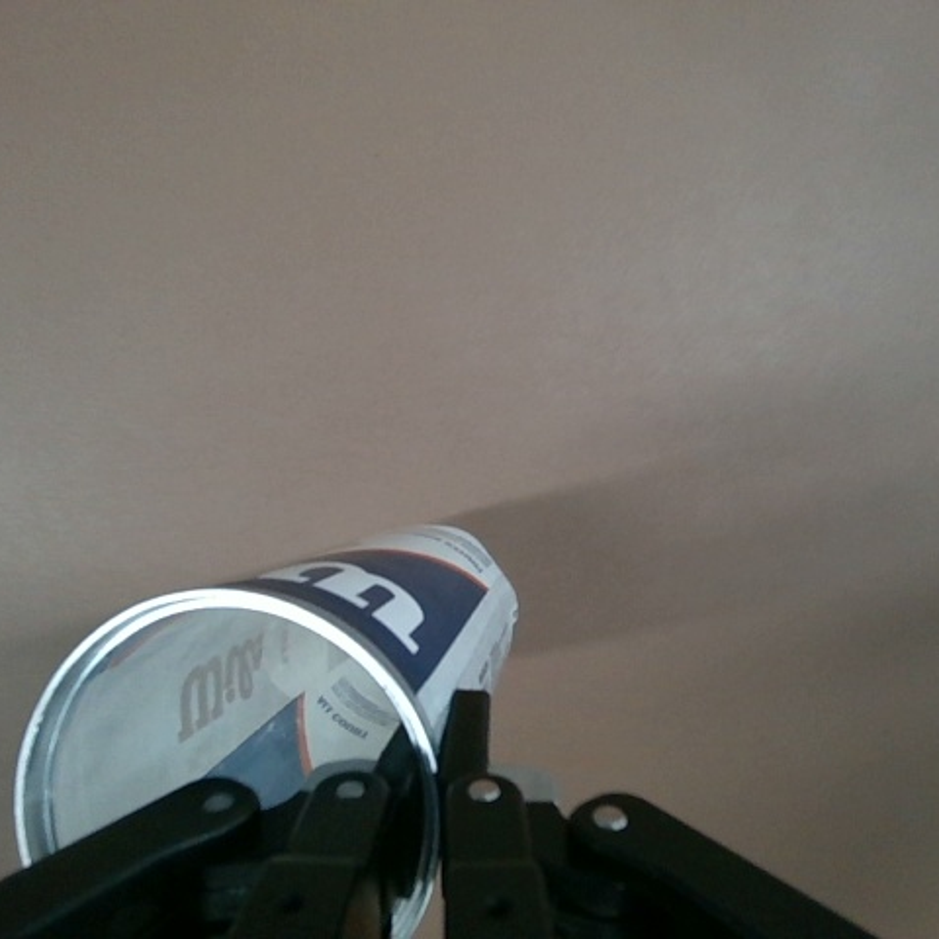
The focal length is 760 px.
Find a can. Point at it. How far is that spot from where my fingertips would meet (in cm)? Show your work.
Where the fingertips would meet: pixel (445, 764), depth ≈ 16.4 cm
Can: pixel (280, 675), depth ≈ 21.3 cm
Forward = object depth − fingertip depth = 21.3 − 16.4 = 4.9 cm
Right of the fingertips ≈ -5.0 cm
Down from the fingertips ≈ -0.6 cm
Straight-line distance = √(forward² + right² + down²) = √(4.9² + (-5.0)² + (-0.6)²) = 7.0 cm
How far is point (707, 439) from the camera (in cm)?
38.3
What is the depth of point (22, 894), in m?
0.092
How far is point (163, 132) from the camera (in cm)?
34.6
